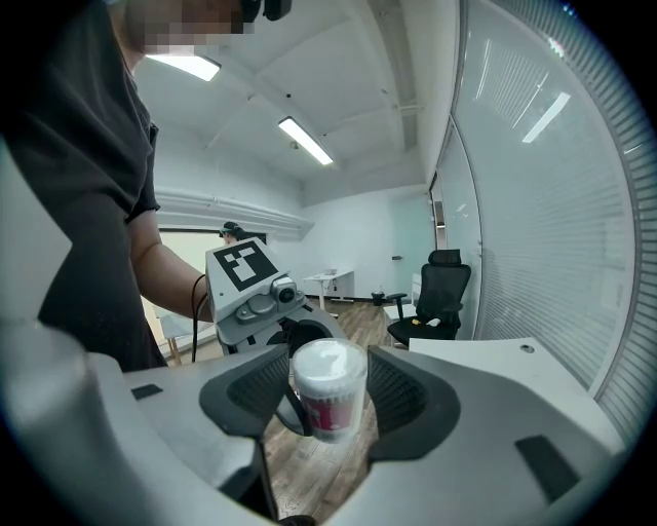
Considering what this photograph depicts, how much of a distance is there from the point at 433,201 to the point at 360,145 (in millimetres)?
1838

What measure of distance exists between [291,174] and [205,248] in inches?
100.98

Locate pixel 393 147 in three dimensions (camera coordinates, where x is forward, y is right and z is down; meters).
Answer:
(2.707, 1.389, -2.603)

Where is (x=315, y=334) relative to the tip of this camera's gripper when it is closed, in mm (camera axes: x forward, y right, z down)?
(67, -8, 23)

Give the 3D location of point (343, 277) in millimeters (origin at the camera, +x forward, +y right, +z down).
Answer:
(3596, 338, 213)

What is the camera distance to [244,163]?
7.756 feet

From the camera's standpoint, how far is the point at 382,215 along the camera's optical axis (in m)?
3.044

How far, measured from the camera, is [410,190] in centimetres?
272.9

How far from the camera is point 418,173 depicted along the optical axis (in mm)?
2611

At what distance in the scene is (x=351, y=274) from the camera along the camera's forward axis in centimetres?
350.0

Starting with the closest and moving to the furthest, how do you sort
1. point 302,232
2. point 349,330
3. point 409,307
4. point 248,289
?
point 248,289
point 409,307
point 349,330
point 302,232

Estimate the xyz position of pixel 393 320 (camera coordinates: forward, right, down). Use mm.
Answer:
(1548, 690, 545)

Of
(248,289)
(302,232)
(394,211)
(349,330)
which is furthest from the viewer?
(302,232)

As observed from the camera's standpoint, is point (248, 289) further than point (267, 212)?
No

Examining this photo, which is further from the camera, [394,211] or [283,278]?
[394,211]

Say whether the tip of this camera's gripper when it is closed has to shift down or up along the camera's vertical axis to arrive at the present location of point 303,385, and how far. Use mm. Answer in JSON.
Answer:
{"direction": "down", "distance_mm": 25}

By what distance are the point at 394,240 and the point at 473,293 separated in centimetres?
210.8

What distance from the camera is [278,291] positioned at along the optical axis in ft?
0.491

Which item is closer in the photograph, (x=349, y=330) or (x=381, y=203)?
(x=349, y=330)

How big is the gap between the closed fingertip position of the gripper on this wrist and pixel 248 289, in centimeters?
7.9

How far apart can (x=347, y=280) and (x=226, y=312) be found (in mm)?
3485

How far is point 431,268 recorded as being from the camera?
1.416m

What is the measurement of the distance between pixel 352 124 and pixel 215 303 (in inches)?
127.46

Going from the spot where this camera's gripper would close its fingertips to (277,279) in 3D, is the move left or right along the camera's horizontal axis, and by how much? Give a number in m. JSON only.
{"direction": "left", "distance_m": 0.046}

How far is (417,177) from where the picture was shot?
2634 millimetres

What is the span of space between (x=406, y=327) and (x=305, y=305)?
1.394 metres

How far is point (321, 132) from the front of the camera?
221.8cm
